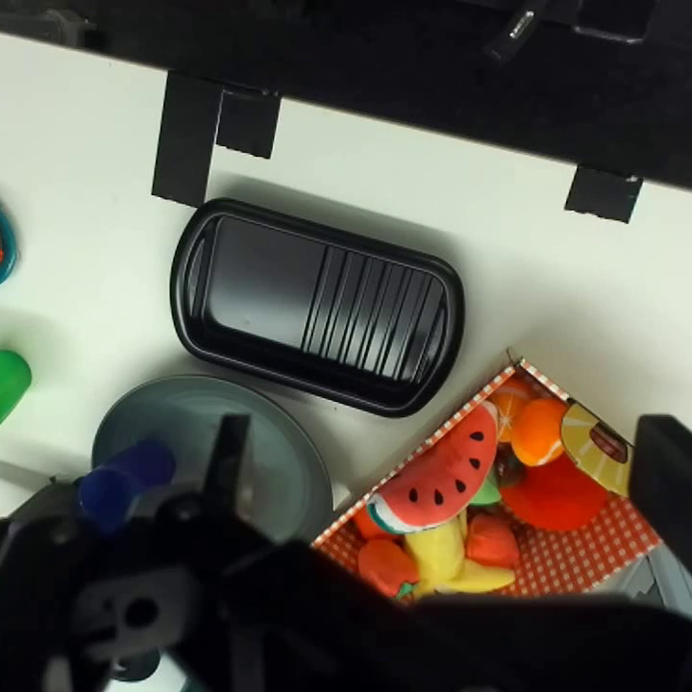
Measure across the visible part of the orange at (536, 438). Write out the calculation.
Physical size ≈ 5.3 cm
Opposite edges: (534, 466), (539, 398)
Apparent size = √((539 − 534)² + (466 − 398)²) = 68 px
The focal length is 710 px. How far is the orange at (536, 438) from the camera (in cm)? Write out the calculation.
Depth = focal length × physical size / apparent size = 710 × 5.3 / 68 = 55.3 cm
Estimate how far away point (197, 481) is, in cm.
73.8
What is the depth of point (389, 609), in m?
0.09
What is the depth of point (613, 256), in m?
0.56
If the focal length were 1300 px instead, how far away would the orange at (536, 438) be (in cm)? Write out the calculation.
Depth = focal length × physical size / apparent size = 1300 × 5.3 / 68 = 101.3 cm
